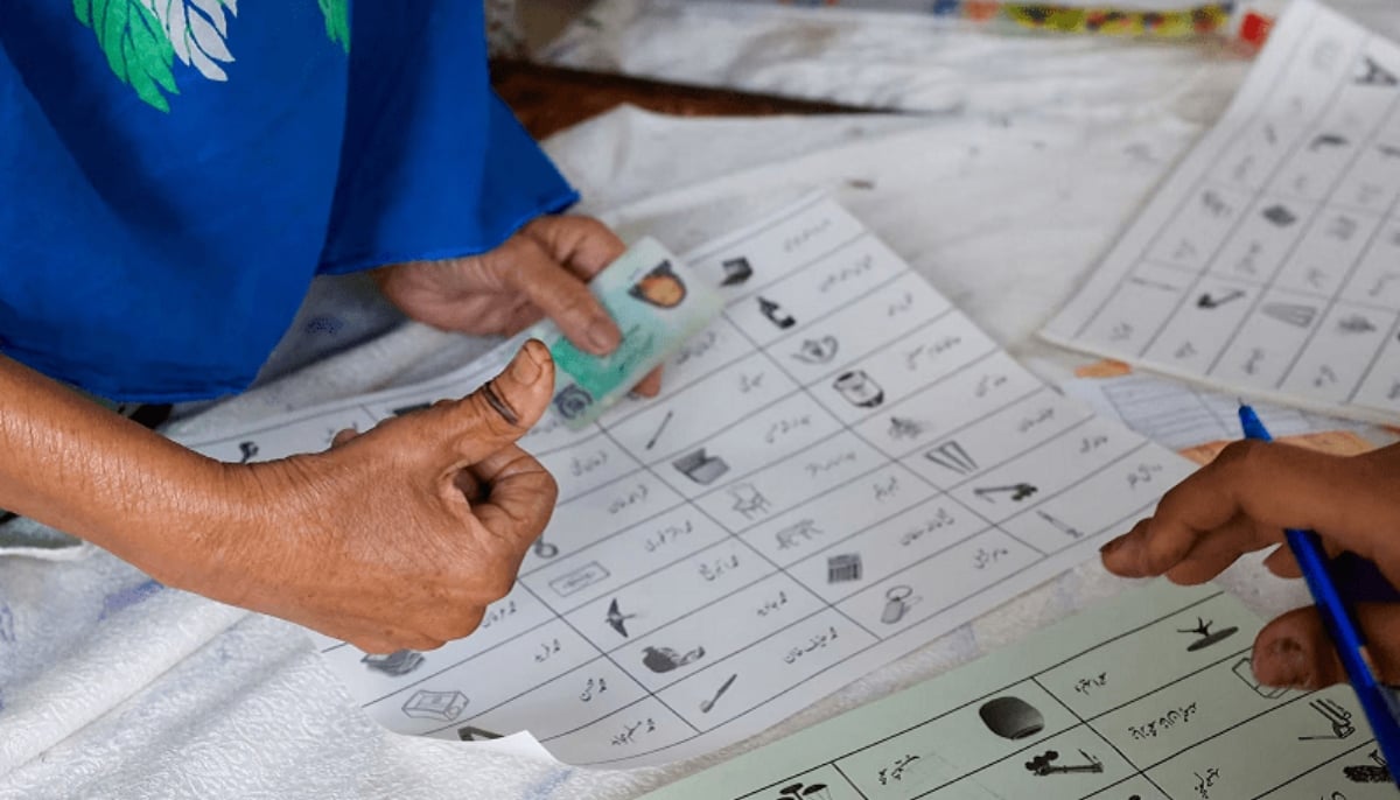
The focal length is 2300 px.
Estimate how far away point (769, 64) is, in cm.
147.2
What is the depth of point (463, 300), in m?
1.196
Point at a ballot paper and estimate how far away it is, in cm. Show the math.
Location: (757, 511)
Edges: (337, 672), (1065, 399)
Apparent span = √((1065 − 337)² + (672 − 399)²) = 778 px
Real span ≈ 35.0 cm
Distance from the camera = focal length × real span ÷ apparent span = 2300 × 35.0 ÷ 778 = 103.5 cm
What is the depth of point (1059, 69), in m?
1.420
